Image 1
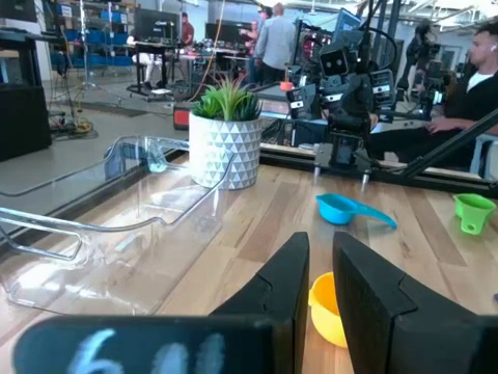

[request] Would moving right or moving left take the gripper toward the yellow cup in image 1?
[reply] Right
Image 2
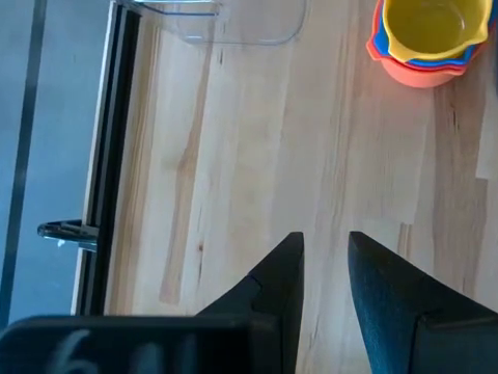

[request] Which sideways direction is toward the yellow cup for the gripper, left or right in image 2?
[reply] Right
